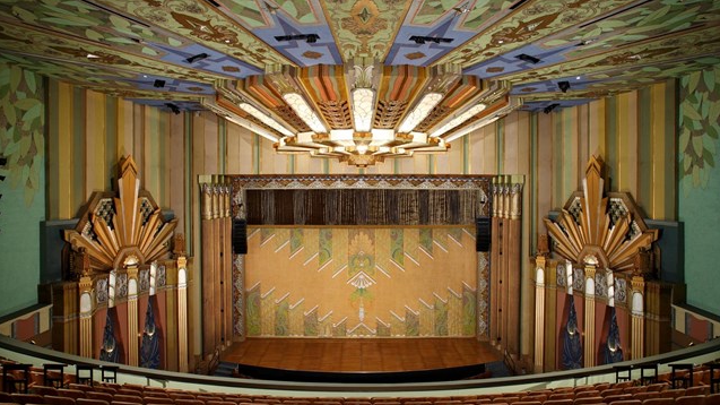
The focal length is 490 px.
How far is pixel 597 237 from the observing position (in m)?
10.6

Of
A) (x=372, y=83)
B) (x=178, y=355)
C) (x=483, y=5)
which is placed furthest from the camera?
(x=178, y=355)

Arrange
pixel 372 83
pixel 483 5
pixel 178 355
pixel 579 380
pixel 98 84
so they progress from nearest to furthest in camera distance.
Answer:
pixel 483 5 < pixel 372 83 < pixel 579 380 < pixel 98 84 < pixel 178 355

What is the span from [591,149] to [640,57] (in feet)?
14.4

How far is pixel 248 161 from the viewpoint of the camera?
1304 cm

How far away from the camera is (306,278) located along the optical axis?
1490 centimetres

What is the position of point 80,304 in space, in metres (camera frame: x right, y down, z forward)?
(-5.15, 1.89, 8.96)

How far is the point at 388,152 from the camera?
9.89 m

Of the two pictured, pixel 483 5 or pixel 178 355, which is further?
pixel 178 355

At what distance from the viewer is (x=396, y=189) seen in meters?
14.1

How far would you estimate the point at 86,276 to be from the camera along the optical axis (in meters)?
9.06

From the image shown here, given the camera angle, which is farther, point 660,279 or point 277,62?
point 660,279

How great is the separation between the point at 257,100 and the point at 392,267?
8681 millimetres

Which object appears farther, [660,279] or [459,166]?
[459,166]

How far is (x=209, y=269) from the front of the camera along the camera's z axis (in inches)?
518

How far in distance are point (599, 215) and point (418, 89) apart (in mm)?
5992

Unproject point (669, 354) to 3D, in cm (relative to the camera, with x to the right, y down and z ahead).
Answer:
(452, 222, 711)

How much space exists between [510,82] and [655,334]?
210 inches

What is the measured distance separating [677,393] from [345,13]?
5.22 metres

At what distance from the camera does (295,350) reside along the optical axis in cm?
1408

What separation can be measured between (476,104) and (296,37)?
334 centimetres

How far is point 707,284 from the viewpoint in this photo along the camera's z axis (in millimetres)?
8100

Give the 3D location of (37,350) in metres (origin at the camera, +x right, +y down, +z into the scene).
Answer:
(-4.47, 2.05, 6.74)
